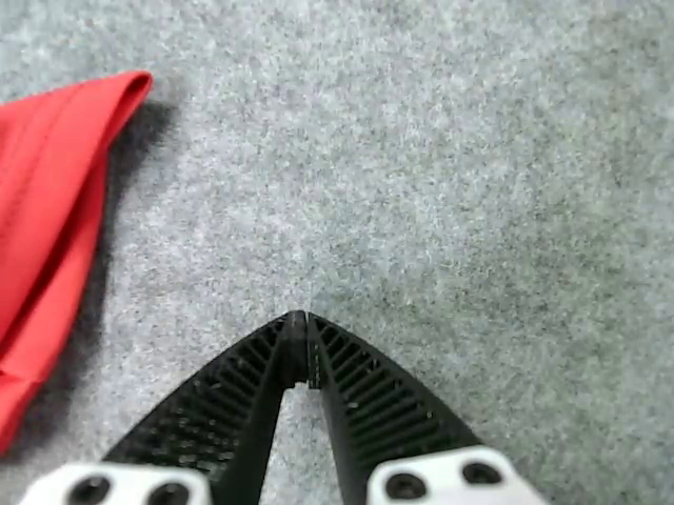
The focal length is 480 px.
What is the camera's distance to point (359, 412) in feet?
0.288

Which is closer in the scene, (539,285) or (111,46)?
(539,285)

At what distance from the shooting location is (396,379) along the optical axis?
0.095 m

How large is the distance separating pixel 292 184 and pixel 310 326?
4.1cm

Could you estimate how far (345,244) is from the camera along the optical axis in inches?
5.15

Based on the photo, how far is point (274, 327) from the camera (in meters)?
0.116

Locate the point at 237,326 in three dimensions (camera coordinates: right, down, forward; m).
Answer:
(-0.024, 0.022, 0.134)

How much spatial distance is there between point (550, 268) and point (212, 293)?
9.1 cm

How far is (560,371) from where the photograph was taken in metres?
0.121

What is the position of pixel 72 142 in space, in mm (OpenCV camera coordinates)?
(-64, -27, 123)

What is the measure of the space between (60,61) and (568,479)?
7.35 inches

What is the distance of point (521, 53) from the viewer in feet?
0.412

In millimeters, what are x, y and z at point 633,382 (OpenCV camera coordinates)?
(76, 33, 118)

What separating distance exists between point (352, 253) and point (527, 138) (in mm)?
54

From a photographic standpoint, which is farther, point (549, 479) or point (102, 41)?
point (102, 41)

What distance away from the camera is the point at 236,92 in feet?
0.451

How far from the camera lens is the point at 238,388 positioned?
96mm

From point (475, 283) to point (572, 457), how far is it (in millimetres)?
49

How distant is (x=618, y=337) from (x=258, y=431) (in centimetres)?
9.1

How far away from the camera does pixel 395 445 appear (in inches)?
3.15

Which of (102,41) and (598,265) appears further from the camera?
(102,41)
